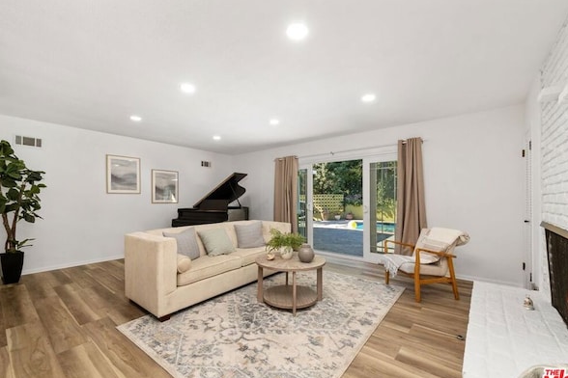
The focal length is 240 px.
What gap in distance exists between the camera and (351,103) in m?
3.25

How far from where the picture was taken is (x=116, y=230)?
15.3 feet

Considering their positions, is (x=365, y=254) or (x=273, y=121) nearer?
(x=273, y=121)

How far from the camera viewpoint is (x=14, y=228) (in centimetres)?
334

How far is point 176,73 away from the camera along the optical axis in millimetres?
2396

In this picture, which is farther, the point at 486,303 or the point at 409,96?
the point at 409,96

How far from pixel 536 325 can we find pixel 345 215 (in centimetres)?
677

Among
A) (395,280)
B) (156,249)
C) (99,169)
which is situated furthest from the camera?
(99,169)

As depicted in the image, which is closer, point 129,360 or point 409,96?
point 129,360

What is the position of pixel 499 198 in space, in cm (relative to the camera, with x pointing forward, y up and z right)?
(345, -13, 299)

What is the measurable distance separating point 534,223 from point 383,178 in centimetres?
208

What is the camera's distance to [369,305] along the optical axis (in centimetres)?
274

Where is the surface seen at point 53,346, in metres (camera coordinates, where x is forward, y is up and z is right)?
(1.90, -1.29, -1.88)

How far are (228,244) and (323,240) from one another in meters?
3.30

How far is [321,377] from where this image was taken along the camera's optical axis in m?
1.62

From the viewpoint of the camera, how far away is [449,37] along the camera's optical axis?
192 centimetres

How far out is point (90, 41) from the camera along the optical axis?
74.8 inches

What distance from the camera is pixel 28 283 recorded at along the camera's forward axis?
331cm

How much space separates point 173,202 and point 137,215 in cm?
82

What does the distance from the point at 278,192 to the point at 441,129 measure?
3320 mm

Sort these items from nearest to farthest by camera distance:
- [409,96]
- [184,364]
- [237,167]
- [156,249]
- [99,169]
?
[184,364] → [156,249] → [409,96] → [99,169] → [237,167]

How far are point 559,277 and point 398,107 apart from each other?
8.08ft

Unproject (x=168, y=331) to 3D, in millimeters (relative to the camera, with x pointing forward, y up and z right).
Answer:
(2166, -1306, -1058)
